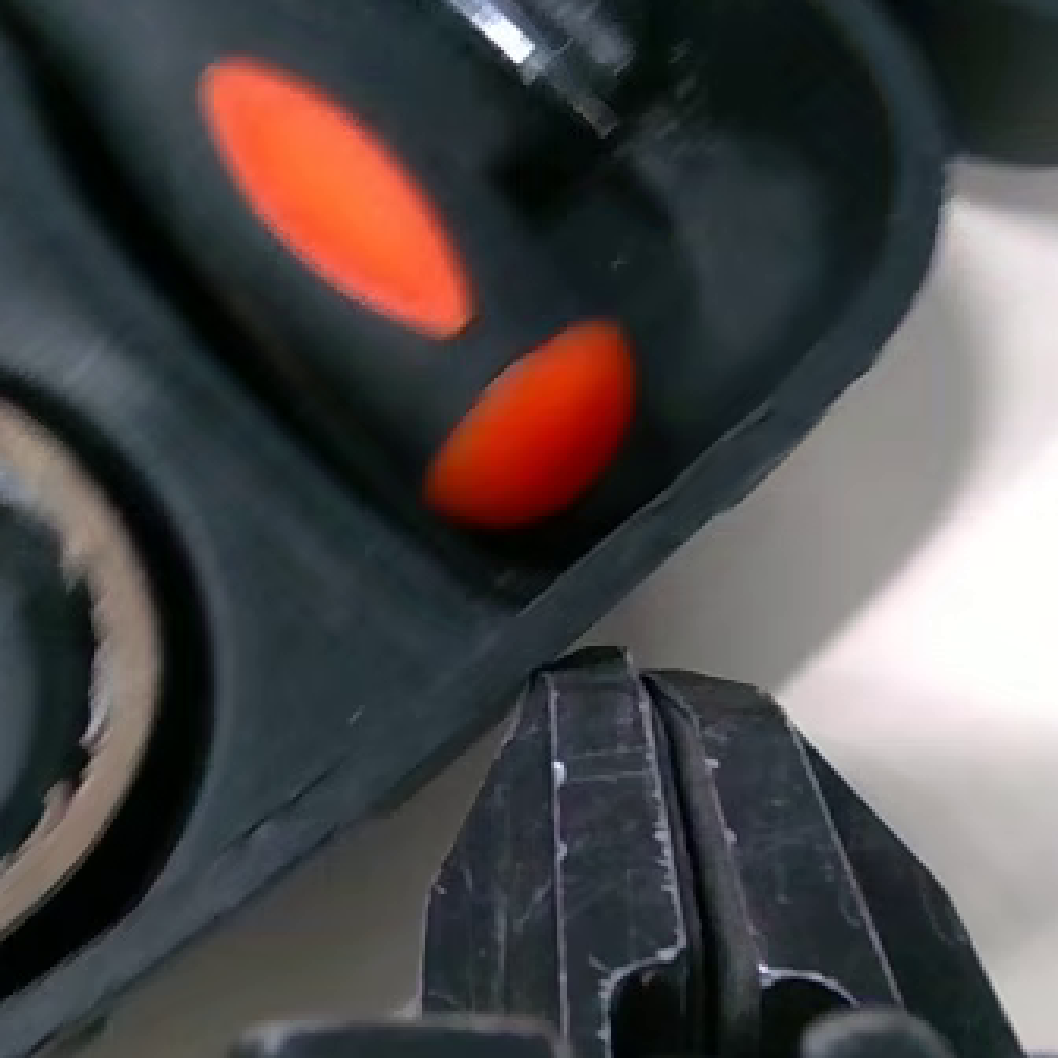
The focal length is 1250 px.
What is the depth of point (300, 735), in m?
0.103
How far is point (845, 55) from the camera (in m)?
0.116
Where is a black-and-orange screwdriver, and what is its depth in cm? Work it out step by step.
Pixel: (366, 259)
Opposite edges: (187, 256), (373, 90)
Span in the image = √((373 - 187)² + (256 - 90)²) = 249 px
Real span ≈ 2.3 cm
Distance from the camera = focal length × real span / span in the image = 1250 × 2.3 / 249 = 11.5 cm
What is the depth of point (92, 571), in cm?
10.5
